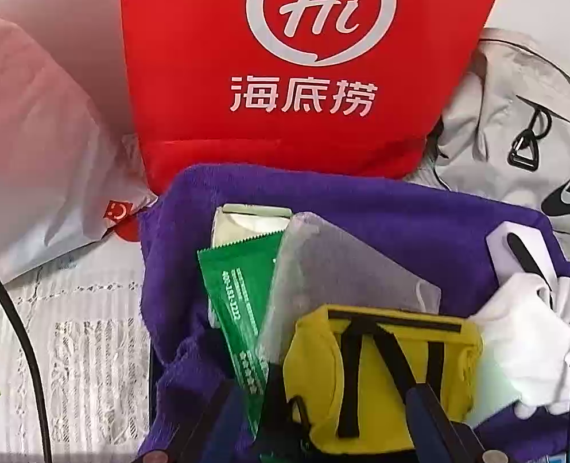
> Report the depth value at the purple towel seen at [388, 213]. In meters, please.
about 0.267 m
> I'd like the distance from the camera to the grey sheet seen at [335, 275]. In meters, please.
about 0.184 m
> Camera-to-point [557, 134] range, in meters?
about 0.248 m
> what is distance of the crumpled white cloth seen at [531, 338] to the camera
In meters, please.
about 0.166 m
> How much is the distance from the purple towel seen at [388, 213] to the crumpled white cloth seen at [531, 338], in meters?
about 0.142 m
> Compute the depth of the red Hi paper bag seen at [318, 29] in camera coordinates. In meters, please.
about 0.184 m
